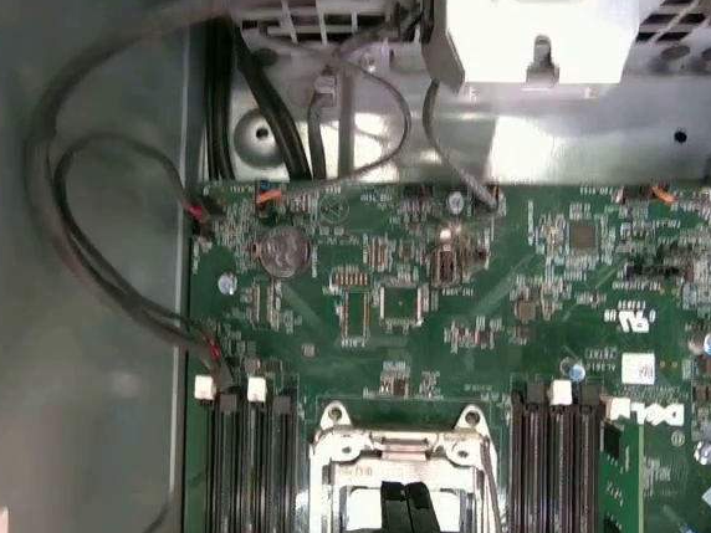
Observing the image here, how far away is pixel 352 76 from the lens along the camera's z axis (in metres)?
0.223

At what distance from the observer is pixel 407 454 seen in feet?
0.641

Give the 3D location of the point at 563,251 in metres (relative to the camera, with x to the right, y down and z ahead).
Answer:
(0.085, -0.006, 0.204)

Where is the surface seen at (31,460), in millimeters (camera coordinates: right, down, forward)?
(-76, 45, 112)

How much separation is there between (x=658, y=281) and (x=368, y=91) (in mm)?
146

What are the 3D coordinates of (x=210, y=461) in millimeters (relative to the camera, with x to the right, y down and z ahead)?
(-59, 80, 199)

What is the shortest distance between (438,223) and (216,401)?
115 mm

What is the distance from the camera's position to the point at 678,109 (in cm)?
22.0

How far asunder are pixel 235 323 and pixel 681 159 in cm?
20.5

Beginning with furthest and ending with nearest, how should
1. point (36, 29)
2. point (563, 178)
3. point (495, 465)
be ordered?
1. point (563, 178)
2. point (495, 465)
3. point (36, 29)

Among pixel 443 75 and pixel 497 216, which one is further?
pixel 497 216

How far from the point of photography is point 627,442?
0.575 ft

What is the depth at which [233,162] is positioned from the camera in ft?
0.739

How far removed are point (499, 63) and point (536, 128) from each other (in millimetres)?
105

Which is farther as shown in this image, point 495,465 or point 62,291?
point 495,465

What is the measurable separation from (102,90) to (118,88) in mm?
11

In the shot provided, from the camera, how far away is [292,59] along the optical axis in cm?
22.7

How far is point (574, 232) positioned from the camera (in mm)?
204

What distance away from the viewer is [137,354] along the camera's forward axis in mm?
165

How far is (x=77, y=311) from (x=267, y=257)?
0.083 metres

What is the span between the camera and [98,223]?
139mm

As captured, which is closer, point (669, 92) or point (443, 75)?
point (443, 75)

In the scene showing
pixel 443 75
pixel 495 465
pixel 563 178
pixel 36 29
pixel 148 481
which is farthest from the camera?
pixel 563 178
